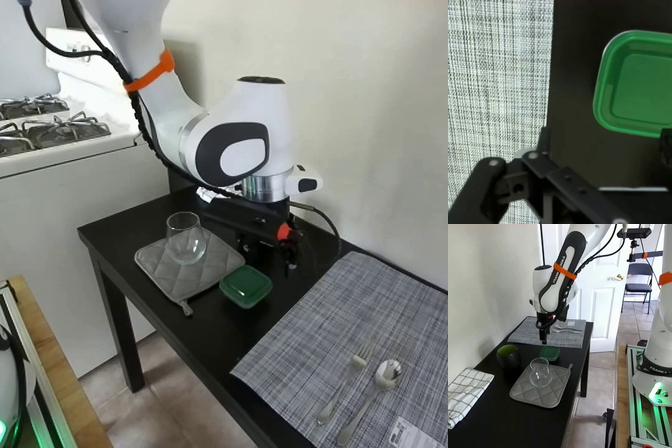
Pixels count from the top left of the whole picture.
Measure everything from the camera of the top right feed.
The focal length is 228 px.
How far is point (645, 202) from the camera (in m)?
0.089
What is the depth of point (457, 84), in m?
0.241
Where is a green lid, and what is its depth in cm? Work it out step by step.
Pixel: (654, 87)
Edges: (646, 136), (663, 33)
Size in the image = √((663 - 646)² + (136 - 33)²) = 104 px
Physical size ≈ 9.5 cm
Depth = focal length × physical size / size in the image = 228 × 9.5 / 104 = 20.8 cm
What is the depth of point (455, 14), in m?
0.212
